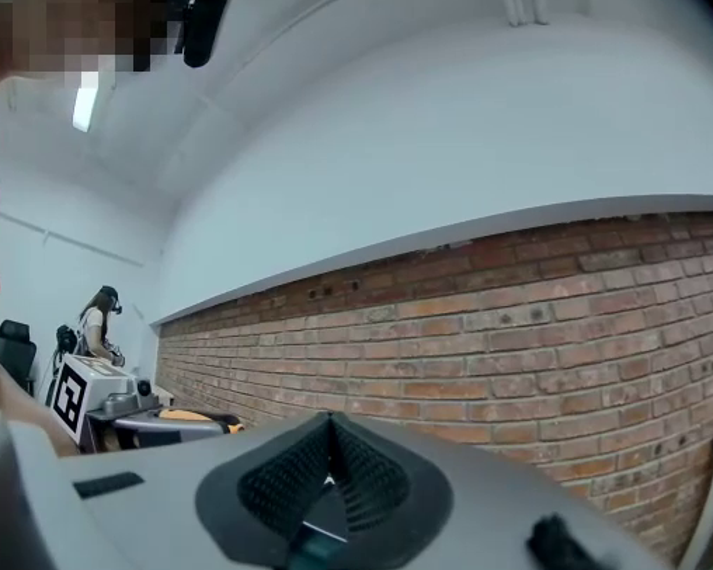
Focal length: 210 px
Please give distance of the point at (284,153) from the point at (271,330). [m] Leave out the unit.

0.996

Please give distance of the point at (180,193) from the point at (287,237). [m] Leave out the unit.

2.708

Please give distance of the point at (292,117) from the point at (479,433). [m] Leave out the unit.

1.904

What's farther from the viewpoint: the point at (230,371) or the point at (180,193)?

point at (180,193)

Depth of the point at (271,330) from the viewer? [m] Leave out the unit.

0.906

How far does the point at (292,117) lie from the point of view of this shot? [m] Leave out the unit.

1.259

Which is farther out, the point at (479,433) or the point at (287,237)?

point at (287,237)

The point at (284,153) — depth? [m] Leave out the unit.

1.101

